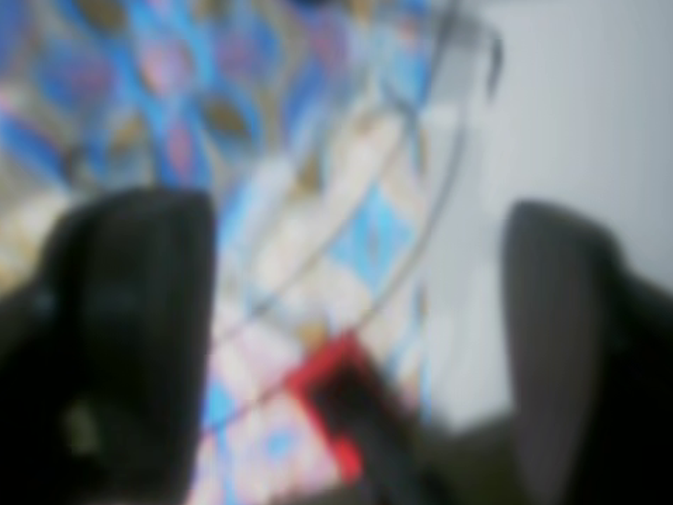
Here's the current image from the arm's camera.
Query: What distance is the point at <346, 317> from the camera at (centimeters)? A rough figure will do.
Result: Close to 28cm.
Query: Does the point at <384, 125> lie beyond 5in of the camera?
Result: yep
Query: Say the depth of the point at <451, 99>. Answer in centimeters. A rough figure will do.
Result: Maybe 27cm.
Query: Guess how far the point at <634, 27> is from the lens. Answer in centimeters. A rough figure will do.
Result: Maybe 30cm.
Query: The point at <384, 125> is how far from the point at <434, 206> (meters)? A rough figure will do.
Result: 0.04m
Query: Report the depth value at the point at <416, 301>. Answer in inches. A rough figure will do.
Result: That's 11in.
